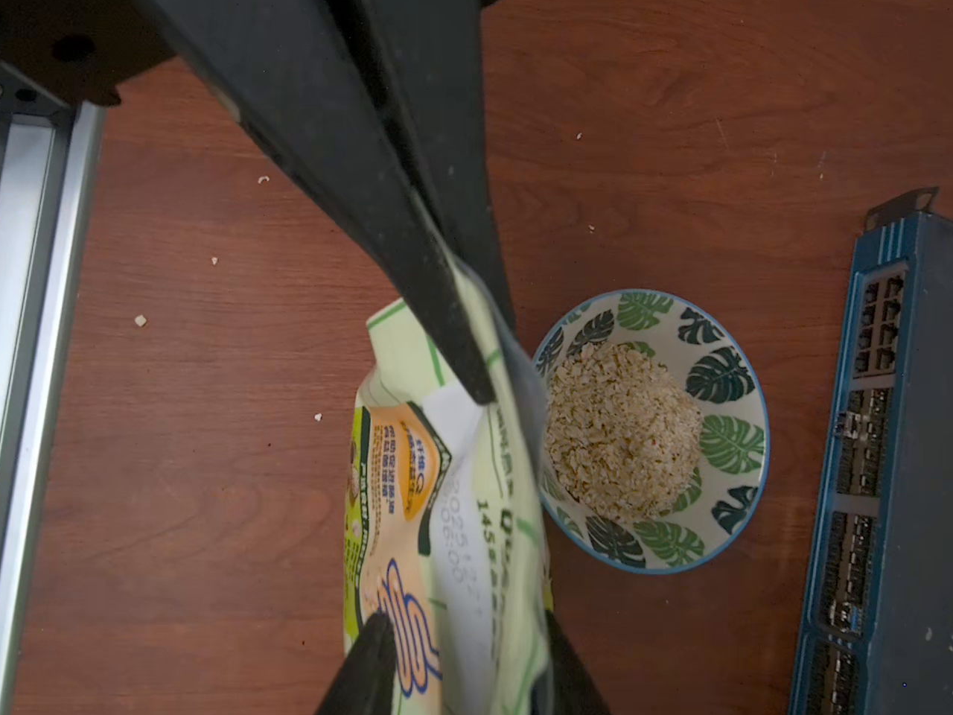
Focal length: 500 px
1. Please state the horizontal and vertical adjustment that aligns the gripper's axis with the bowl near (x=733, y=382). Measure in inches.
right by 5.3, then down by 1.4
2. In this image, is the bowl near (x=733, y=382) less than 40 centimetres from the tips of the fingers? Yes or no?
yes
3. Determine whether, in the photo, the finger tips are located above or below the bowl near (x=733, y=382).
below
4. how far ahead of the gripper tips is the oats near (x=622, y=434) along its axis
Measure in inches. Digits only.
6.1
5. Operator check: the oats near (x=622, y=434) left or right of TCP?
right
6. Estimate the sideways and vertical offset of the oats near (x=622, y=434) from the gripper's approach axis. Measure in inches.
right by 3.2, then down by 2.5
